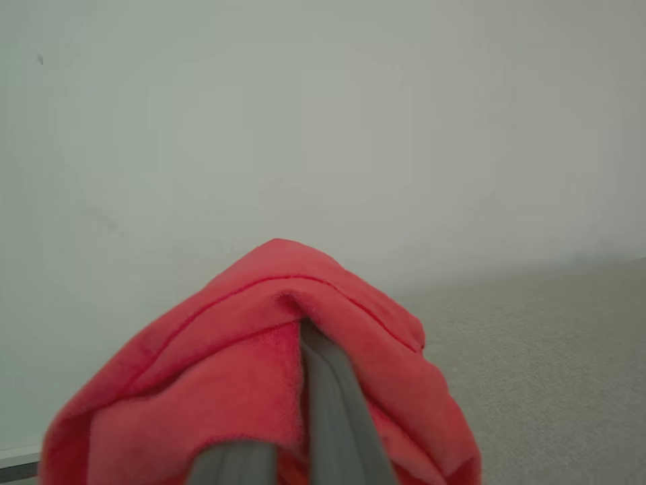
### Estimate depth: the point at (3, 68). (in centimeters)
It's about 26.5 centimeters away.

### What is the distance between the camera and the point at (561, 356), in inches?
Approximately 12.0 inches.

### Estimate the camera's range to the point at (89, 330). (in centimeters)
Roughly 40.5 centimeters from the viewpoint.

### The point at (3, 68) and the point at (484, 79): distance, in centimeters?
Around 54.9 centimeters, point to point.

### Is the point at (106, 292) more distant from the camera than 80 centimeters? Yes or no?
no

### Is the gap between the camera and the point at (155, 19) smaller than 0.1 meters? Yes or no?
no

